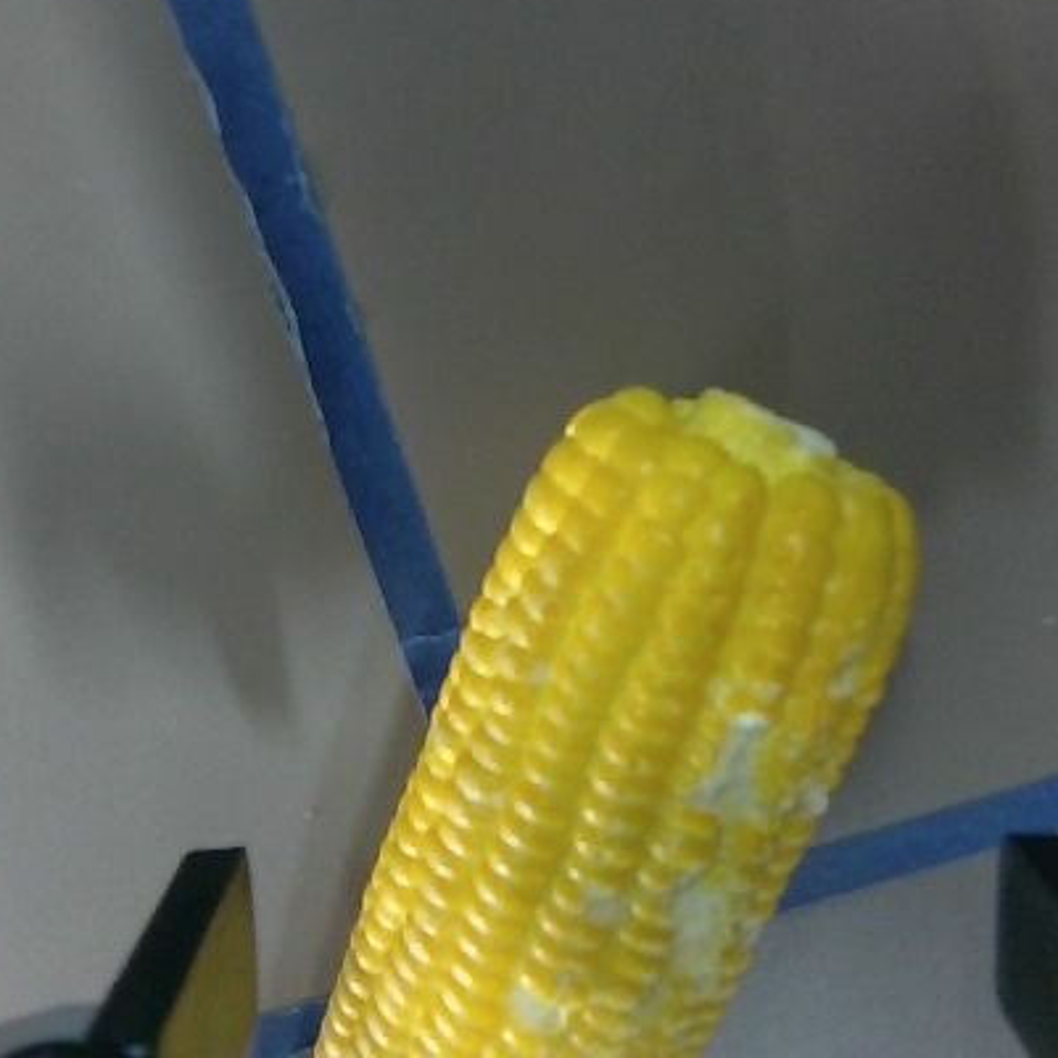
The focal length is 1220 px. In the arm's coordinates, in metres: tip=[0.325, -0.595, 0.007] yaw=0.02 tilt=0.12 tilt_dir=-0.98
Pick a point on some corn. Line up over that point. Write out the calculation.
Corn: pixel (687, 621)
Spot straight below the gripper: (616, 868)
Offset right in the image ≈ 0.007 m
Offset up in the image ≈ 0.040 m
Image right, in the arm's axes = (cos(yaw), sin(yaw)) = (cos(0.02), sin(0.02)) = (1.000, 0.020)
Image up, in the arm's axes = (-sin(yaw), cos(yaw)) = (-0.020, 1.000)
Move = offset right × image right + offset up × image up = 0.007 × (1.000, 0.020) + 0.040 × (-0.020, 1.000) = (0.006, 0.040) m
Target = tip + move = (0.325, -0.595) + (0.006, 0.040) = (0.331, -0.555) m
Length of the move = √(0.006² + 0.040²) = 0.040 m
Already lined up (within 0.02 m)? 0.040 ≥ 0.02, so no
